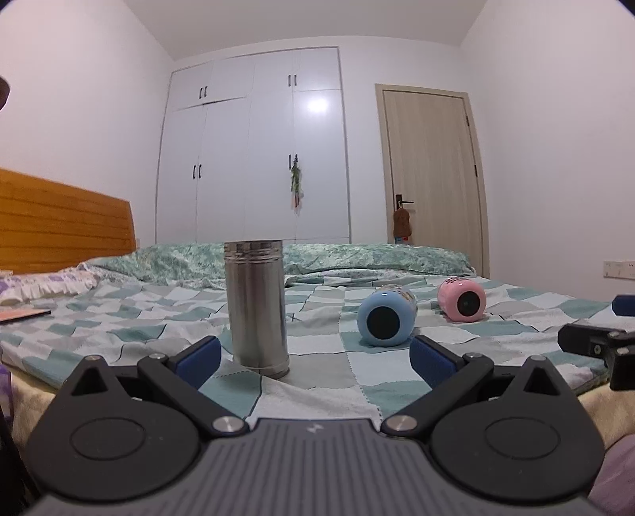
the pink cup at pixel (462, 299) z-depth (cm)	48.9
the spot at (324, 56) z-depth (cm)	235.8
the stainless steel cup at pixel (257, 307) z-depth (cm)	29.5
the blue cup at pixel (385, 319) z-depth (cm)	39.1
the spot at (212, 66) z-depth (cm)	240.7
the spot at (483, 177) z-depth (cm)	231.2
